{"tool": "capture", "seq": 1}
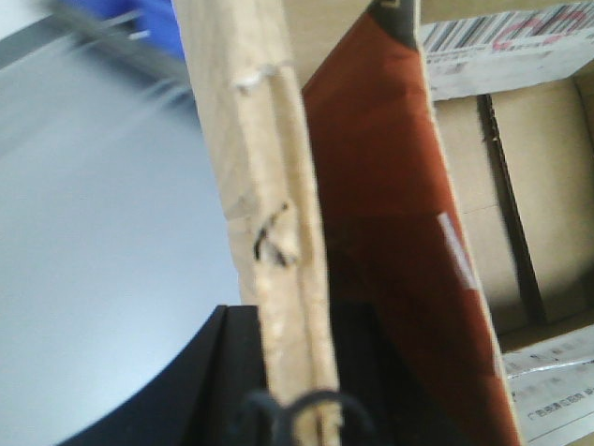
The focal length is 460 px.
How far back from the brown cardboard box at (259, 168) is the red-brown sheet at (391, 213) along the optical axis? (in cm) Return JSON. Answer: {"estimate_cm": 5.7}
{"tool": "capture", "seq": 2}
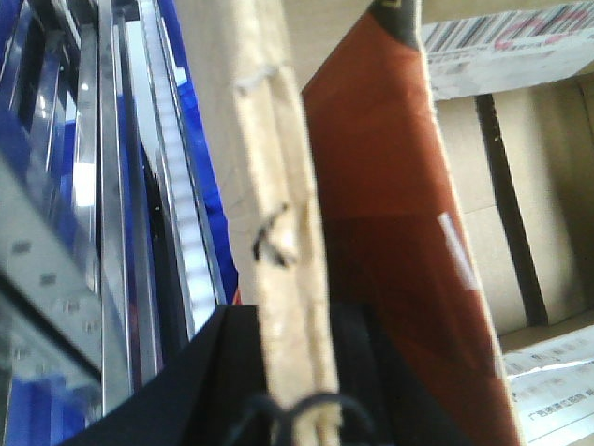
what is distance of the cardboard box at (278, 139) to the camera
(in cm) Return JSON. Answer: {"estimate_cm": 7.2}
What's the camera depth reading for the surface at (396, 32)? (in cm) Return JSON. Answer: {"estimate_cm": 10.3}
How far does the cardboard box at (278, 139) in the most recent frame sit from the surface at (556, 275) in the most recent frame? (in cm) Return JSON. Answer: {"estimate_cm": 28.2}
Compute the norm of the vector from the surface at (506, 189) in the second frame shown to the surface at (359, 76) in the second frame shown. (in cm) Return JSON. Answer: {"estimate_cm": 21.1}
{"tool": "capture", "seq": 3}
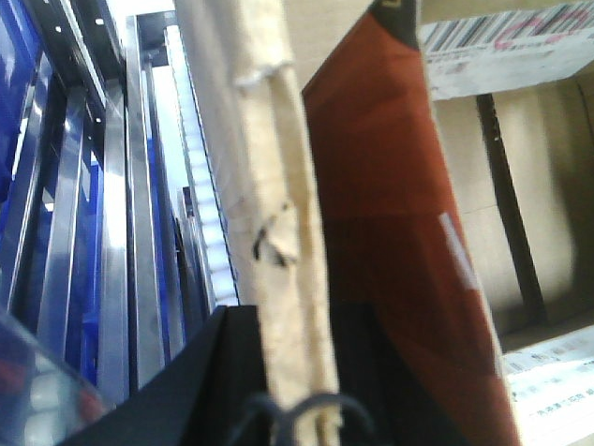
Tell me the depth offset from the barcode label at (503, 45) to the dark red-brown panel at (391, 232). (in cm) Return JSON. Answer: {"estimate_cm": -9.9}
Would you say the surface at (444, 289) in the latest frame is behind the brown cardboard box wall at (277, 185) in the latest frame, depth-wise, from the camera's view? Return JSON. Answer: {"estimate": true}
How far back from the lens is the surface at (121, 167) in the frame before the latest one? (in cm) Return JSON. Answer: {"estimate_cm": 55.4}
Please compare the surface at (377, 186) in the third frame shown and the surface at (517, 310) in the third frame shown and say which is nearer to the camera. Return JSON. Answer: {"estimate": "surface at (377, 186) in the third frame shown"}
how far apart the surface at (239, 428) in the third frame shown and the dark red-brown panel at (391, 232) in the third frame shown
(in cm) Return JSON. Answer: {"estimate_cm": 7.0}
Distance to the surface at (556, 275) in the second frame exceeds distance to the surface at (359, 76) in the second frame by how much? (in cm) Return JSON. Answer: {"estimate_cm": 17.8}
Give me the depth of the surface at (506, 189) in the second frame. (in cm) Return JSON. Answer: {"estimate_cm": 29.4}
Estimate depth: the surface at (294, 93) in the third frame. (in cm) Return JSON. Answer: {"estimate_cm": 7.0}
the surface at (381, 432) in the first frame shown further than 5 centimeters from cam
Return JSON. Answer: {"estimate": true}
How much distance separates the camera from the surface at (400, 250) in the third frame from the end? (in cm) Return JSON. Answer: {"estimate_cm": 13.0}
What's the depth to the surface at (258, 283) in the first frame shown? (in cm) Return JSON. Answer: {"estimate_cm": 7.1}
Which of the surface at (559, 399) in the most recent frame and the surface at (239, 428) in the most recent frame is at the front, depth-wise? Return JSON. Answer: {"estimate": "surface at (239, 428) in the most recent frame"}
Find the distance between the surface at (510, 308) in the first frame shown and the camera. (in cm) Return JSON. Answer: {"estimate_cm": 27.3}
